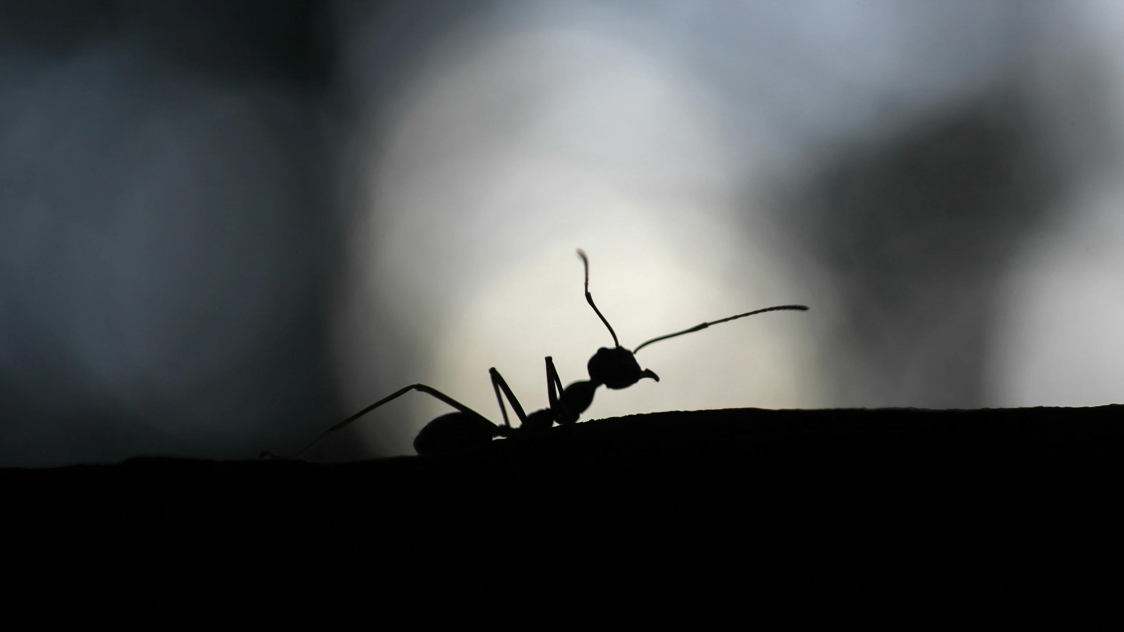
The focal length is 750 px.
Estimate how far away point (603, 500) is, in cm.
1.1
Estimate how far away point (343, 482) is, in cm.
1.1
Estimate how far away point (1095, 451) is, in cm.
1.0
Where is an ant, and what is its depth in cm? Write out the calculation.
Position in the image: (540, 421)
Endpoints: (261, 457), (805, 308)
Apparent span = √((805 - 261)² + (457 - 308)²) = 564 px
True span ≈ 1.7 cm
Distance from the camera = focal length × true span / apparent span = 750 × 1.7 / 564 = 2.3 cm
